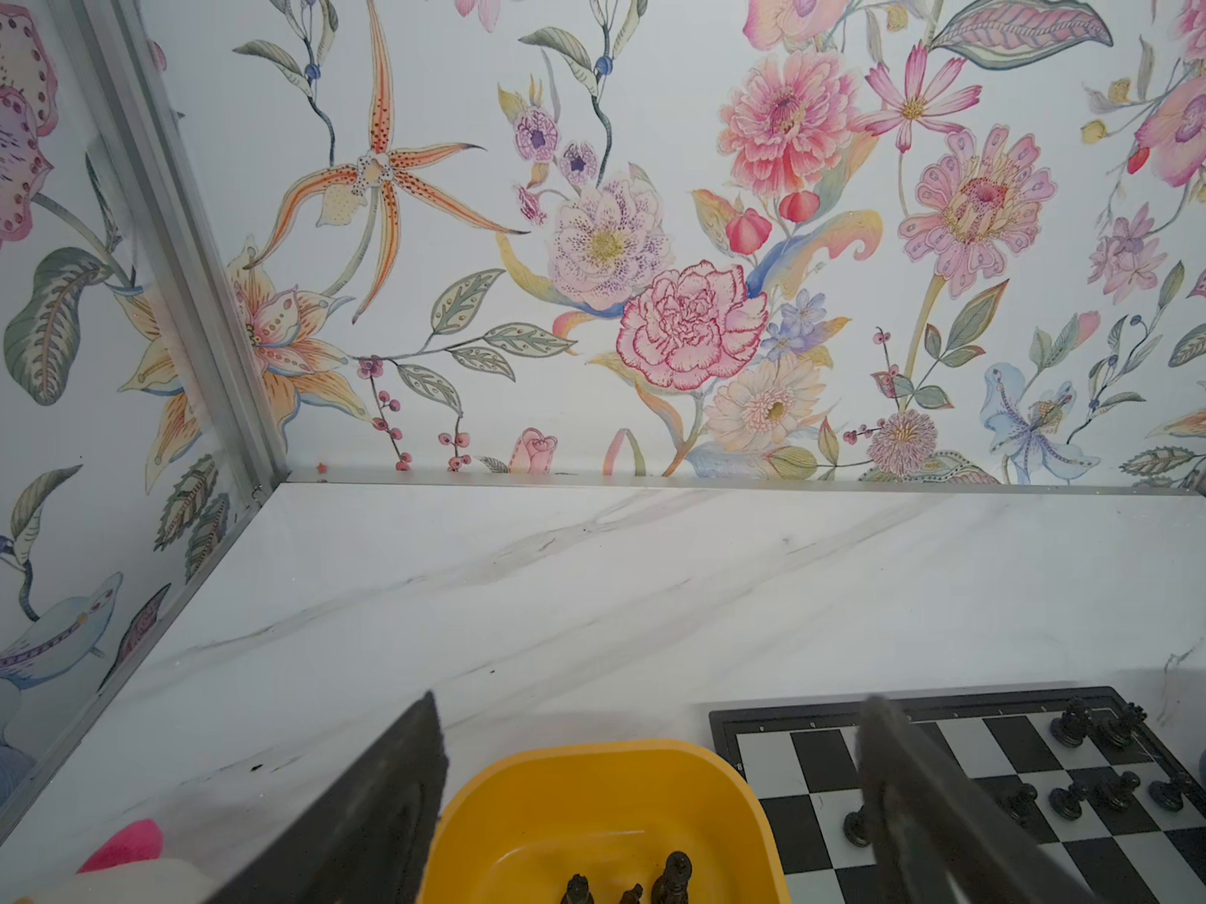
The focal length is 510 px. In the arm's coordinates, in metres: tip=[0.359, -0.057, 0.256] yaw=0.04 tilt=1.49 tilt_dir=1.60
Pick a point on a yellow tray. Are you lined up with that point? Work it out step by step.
Yellow tray: pixel (595, 807)
Where the gripper would land, going straight down: below the image
Gap right in the image ~ -0.006 m
Gap up in the image ~ 0.090 m
Image right, in the arm's axes = (cos(yaw), sin(yaw)) = (cos(0.04), sin(0.04)) = (0.999, 0.040)
Image up, in the arm's axes = (-sin(yaw), cos(yaw)) = (-0.040, 0.999)
Move = gap right * image right + gap up * image up = -0.006 * (0.999, 0.040) + 0.090 * (-0.040, 0.999) = (-0.010, 0.090) m
New position = tip + move = (0.359, -0.057) + (-0.010, 0.090) = (0.349, 0.033) m
Distance to move = sqrt((-0.010)**2 + 0.090**2) = 0.091 m
Lined up (within 0.02 m)? 0.091 >= 0.02, so no
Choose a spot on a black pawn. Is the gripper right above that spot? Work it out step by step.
Black pawn: pixel (1073, 723)
Where the gripper would land, going straight down: below the image
Gap right in the image ~ 0.312 m
Gap up in the image ~ 0.143 m
Image right, in the arm's axes = (cos(yaw), sin(yaw)) = (cos(0.04), sin(0.04)) = (0.999, 0.040)
Image up, in the arm's axes = (-sin(yaw), cos(yaw)) = (-0.040, 0.999)
Move = gap right * image right + gap up * image up = 0.312 * (0.999, 0.040) + 0.143 * (-0.040, 0.999) = (0.306, 0.155) m
New position = tip + move = (0.359, -0.057) + (0.306, 0.155) = (0.665, 0.098) m
Distance to move = sqrt(0.306**2 + 0.155**2) = 0.343 m
Lined up (within 0.02 m)? 0.343 >= 0.02, so no
